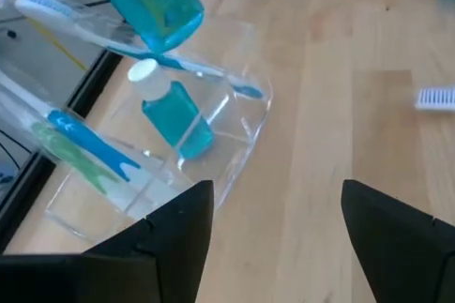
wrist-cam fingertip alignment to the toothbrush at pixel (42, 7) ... left: 0.137m; up: 0.067m
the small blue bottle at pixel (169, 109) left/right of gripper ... left
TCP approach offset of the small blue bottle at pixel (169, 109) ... 0.120m
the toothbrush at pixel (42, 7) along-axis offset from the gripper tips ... 0.104m
